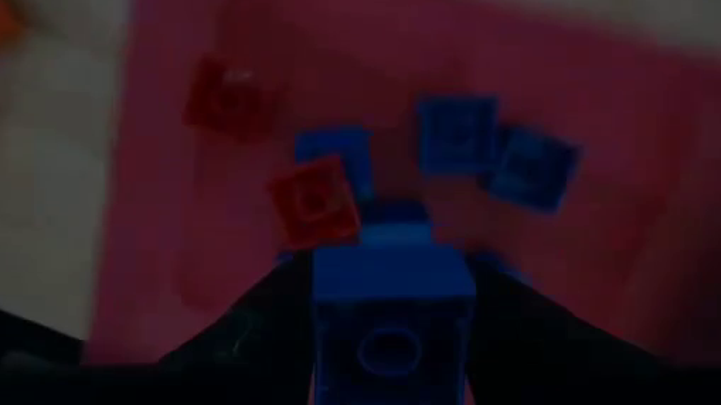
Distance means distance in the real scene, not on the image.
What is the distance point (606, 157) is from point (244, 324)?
210 mm

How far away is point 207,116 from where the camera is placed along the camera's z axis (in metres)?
0.20

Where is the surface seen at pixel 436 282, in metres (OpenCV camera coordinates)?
(0.014, 0.015, 0.086)

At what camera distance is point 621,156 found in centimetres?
22.4

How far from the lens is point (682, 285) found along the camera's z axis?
0.789 feet

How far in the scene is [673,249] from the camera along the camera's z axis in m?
0.24

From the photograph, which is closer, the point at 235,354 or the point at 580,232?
the point at 235,354

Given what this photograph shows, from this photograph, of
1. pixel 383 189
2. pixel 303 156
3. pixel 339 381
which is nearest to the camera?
pixel 339 381

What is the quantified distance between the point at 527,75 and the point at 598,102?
36mm

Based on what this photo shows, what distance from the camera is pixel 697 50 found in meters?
0.21

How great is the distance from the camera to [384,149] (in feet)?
0.73

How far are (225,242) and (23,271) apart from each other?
4.38 inches

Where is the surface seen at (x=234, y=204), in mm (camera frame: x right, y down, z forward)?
(-63, 1, 228)

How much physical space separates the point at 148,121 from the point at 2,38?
0.232ft

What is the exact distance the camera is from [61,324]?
0.806 feet

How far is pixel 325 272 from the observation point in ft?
0.29

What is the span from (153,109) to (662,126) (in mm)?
242

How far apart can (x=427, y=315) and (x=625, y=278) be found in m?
0.20

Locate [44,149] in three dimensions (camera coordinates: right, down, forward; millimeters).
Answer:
(-156, -26, 219)

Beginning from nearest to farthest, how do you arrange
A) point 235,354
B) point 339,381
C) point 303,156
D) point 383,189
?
1. point 235,354
2. point 339,381
3. point 303,156
4. point 383,189

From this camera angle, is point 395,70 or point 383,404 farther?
point 395,70

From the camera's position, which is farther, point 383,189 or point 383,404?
point 383,189

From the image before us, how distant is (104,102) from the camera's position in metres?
0.21
